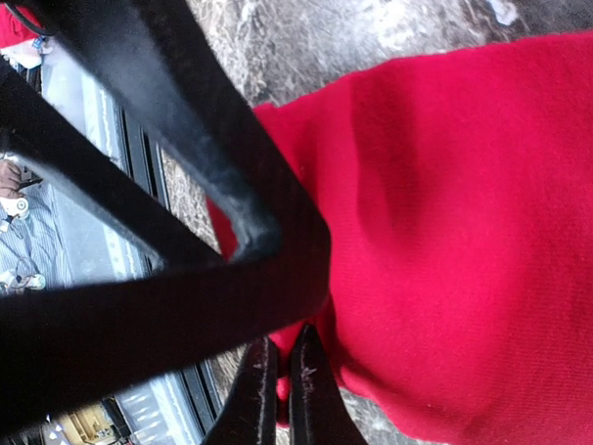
What is the distance between the camera and pixel (270,351) (cm)? Reply in plain English.
Its depth is about 6.6cm.
Which one is closer to the lens, pixel (360,192) or pixel (179,206), in this image? Reply in plain English.
Looks like pixel (360,192).
Give me the depth of pixel (371,169). (in cm) Reply in plain English.
The depth is 6.3cm.
